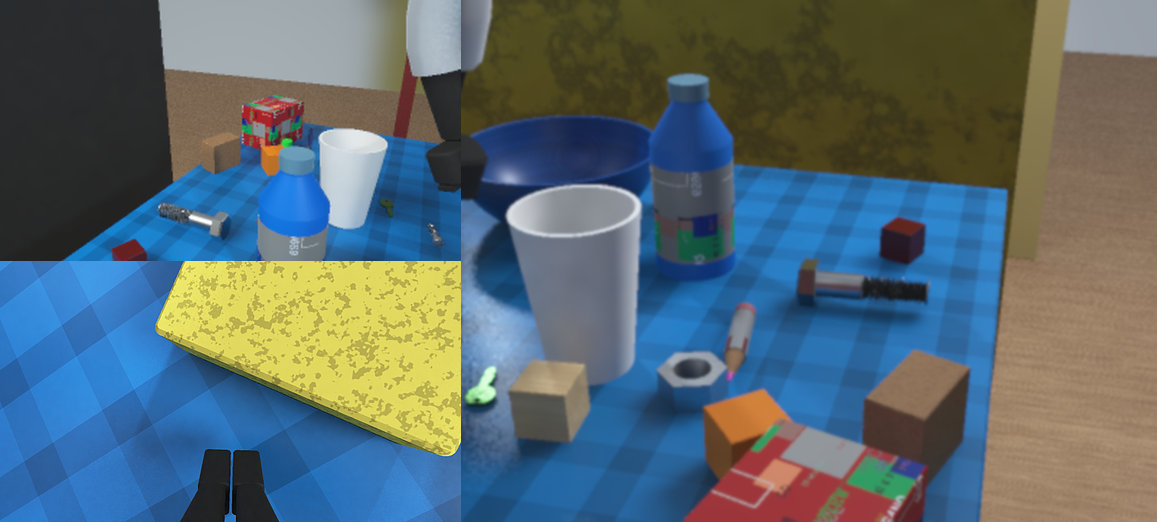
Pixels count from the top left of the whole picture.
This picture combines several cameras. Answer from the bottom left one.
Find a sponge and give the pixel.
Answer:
(334, 337)

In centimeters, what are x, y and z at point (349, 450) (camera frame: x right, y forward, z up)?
(5.3, 11.9, -2.6)

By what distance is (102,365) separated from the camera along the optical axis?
5.86 inches

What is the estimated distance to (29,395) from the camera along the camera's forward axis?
15.7 cm

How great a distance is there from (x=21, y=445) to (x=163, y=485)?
90 millimetres

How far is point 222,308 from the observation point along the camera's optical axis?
9.7 cm

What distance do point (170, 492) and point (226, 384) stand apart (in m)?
0.061

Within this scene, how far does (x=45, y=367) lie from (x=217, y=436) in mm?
110

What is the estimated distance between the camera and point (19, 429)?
0.514ft

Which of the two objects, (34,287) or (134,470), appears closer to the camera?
(134,470)

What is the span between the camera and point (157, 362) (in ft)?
0.466

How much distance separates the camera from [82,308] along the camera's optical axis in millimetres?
155

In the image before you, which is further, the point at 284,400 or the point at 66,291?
the point at 66,291

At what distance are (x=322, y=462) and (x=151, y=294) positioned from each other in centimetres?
12.1

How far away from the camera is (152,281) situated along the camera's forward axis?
5.77 inches

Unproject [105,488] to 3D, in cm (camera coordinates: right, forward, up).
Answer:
(-6.5, 14.2, -5.1)

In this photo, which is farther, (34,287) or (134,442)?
(34,287)

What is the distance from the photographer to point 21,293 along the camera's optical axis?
6.48 inches
